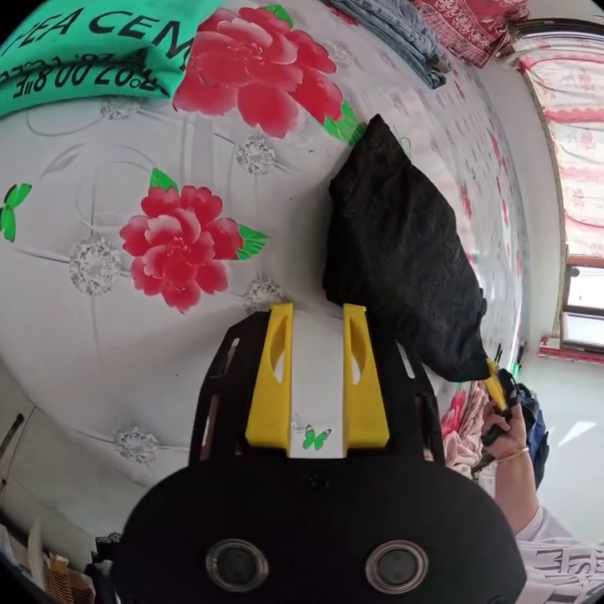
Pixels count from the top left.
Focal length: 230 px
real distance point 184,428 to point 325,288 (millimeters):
172
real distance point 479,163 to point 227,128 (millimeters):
875
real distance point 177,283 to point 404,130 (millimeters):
394
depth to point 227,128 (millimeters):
152
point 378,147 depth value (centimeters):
22.2
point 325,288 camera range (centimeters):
21.3
